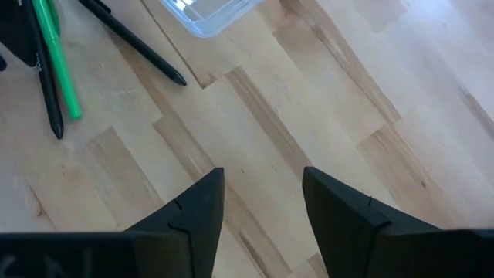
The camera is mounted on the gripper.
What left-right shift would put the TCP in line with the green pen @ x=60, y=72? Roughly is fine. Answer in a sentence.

The arm's lateral step to align the jaws with the green pen @ x=60, y=72 is 18 centimeters left.

